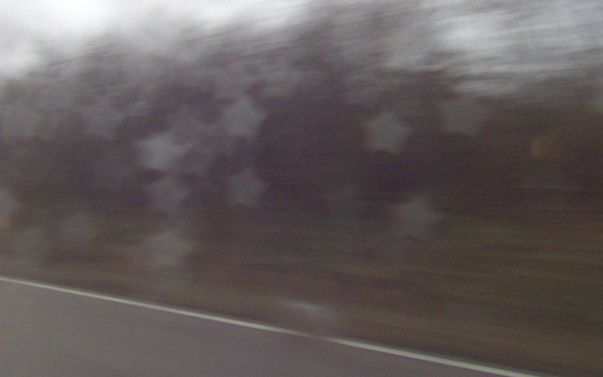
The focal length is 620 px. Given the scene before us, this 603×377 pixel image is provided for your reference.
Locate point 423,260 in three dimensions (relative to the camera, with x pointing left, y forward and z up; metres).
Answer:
(-1.69, 9.19, -0.99)

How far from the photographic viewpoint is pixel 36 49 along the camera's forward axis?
17.3 metres

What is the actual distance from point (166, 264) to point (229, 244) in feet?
3.91

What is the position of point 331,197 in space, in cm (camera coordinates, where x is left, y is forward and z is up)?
(-47, 1063, -15)

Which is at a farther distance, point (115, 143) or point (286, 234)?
point (115, 143)

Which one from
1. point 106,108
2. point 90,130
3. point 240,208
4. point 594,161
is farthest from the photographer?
point 90,130

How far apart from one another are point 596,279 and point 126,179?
981 centimetres

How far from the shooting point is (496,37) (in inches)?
398

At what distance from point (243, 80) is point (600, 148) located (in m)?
6.86

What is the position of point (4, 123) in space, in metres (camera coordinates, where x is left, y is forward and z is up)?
(10.43, 20.36, 2.22)

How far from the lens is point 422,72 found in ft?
33.6

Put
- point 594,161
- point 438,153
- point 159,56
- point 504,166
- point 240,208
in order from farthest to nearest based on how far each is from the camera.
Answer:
point 159,56 → point 240,208 → point 438,153 → point 504,166 → point 594,161

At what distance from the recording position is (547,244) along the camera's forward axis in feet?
28.1

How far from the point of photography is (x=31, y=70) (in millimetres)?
17622

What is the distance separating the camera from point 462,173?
391 inches

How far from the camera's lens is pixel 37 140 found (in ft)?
52.9

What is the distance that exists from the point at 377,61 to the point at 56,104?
986 cm

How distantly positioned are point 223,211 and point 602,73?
6.61 meters

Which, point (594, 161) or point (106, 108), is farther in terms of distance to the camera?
point (106, 108)

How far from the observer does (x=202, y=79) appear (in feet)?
42.7

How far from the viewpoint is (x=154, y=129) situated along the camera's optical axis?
51.6ft

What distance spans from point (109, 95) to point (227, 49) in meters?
3.46
